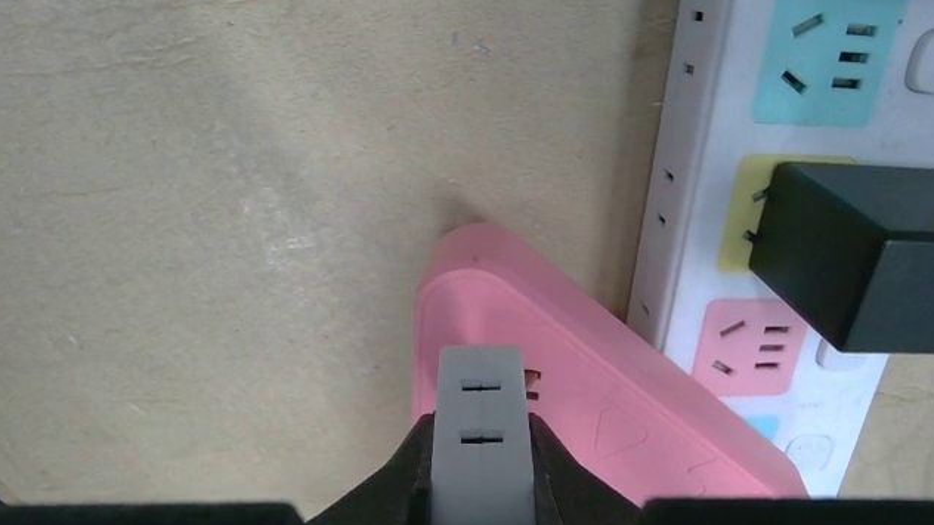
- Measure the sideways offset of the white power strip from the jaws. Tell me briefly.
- Something like 10.4 cm right.
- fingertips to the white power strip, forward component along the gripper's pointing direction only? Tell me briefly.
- 6.7 cm from the fingertips.
